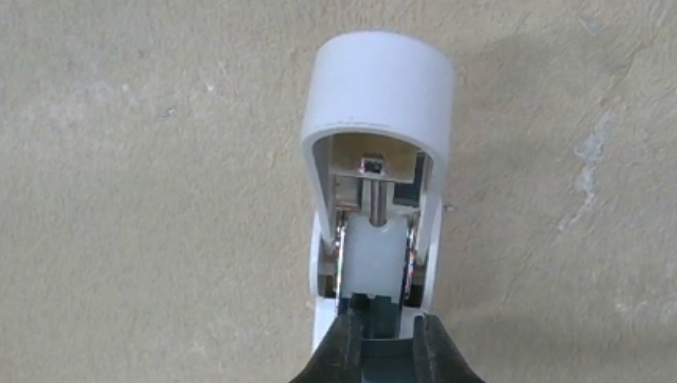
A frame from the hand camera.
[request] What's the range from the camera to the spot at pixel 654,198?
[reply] 6.3 inches
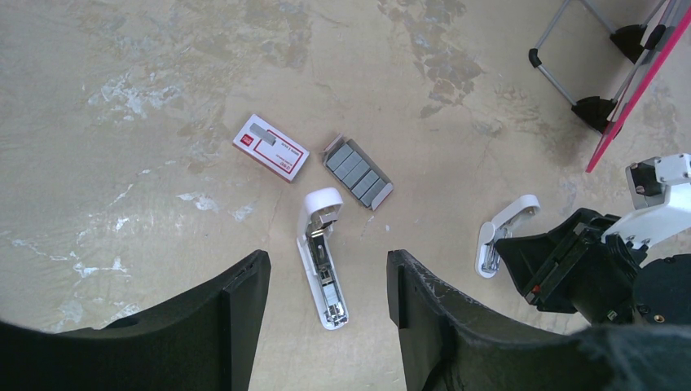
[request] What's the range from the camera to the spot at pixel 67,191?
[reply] 12.0 inches
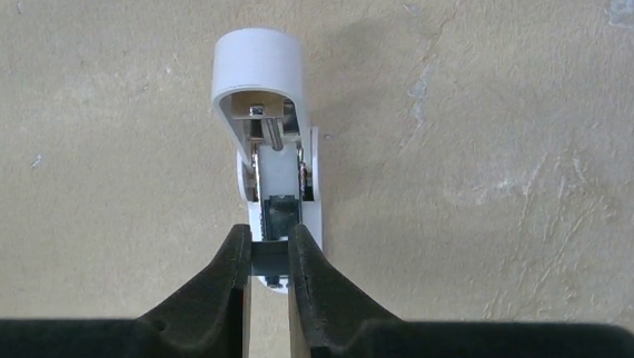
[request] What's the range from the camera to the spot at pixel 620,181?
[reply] 7.2 inches
